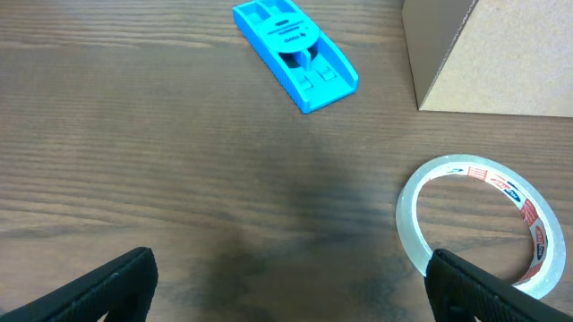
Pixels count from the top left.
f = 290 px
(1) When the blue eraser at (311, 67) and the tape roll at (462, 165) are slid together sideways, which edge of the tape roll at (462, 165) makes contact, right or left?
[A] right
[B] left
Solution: [B]
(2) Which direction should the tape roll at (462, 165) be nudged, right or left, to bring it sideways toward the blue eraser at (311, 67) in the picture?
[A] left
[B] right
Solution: [A]
